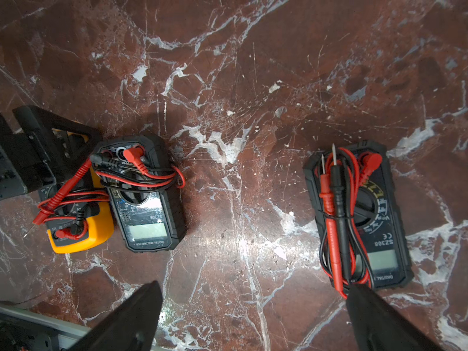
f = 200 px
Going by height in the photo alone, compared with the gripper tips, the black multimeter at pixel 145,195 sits higher.
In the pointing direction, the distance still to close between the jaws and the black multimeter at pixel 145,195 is 11.4 centimetres.
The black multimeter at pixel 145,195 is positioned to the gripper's left.
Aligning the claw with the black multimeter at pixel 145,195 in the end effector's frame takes 11.4 centimetres left and 2.0 centimetres down.
